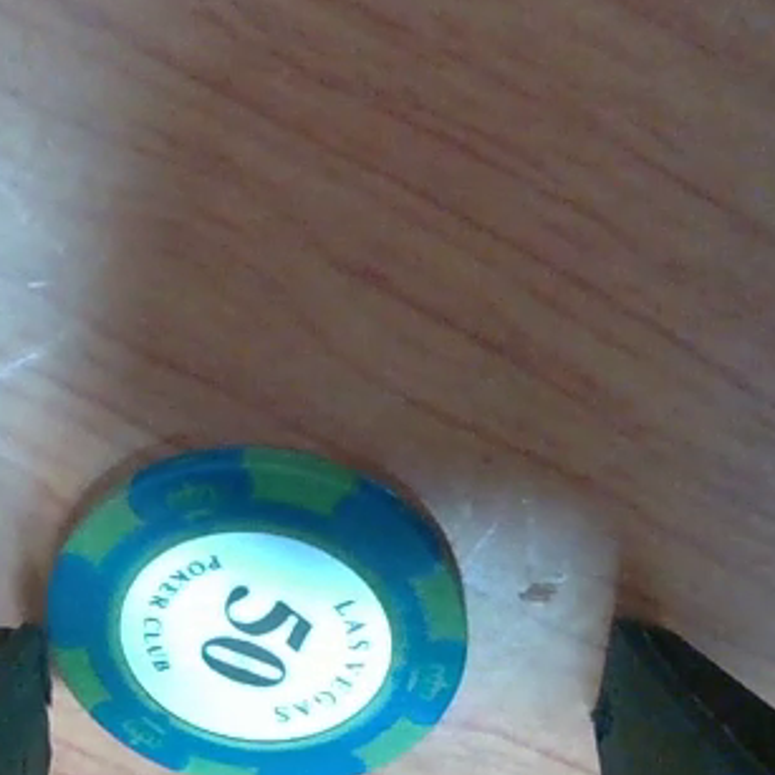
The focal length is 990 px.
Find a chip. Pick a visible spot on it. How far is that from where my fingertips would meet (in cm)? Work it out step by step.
Where the fingertips would meet: at (322, 677), depth ≈ 9.5 cm
Chip: at (256, 617), depth ≈ 9.2 cm
Ahead = object depth − fingertip depth = 9.2 − 9.5 = -0.3 cm
Right of the fingertips ≈ -0.6 cm
Down from the fingertips ≈ -0.7 cm
Distance = √(ahead² + right² + down²) = √((-0.3)² + (-0.6)² + (-0.7)²) = 1.0 cm
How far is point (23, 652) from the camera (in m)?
0.089
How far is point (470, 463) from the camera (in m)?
0.086
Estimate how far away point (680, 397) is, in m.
0.082
